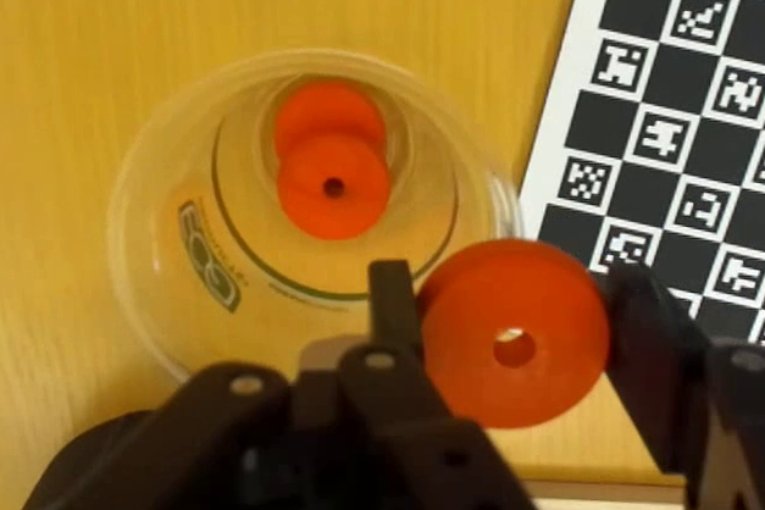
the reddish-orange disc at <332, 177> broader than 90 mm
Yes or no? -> No
